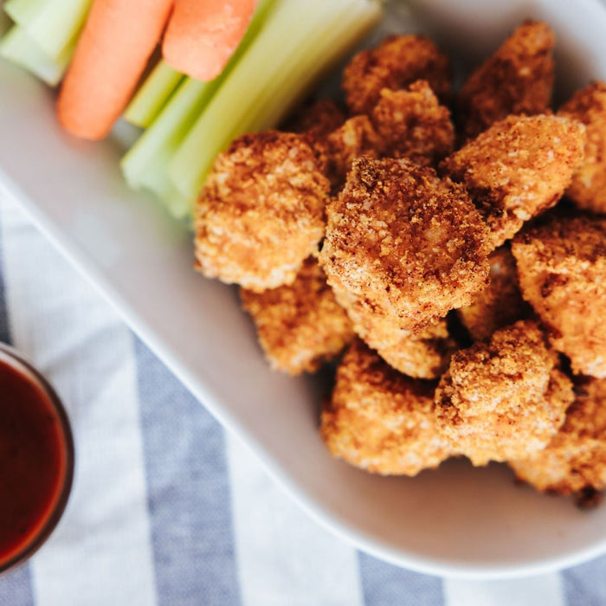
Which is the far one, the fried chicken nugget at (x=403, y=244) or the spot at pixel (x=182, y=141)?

the spot at pixel (x=182, y=141)

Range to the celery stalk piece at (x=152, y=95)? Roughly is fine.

approximately 0.28 m

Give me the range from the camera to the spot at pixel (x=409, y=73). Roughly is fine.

approximately 0.28 m

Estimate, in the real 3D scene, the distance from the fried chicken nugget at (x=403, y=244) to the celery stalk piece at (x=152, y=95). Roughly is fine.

approximately 0.09 m

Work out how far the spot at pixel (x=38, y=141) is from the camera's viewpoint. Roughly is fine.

approximately 0.27 m

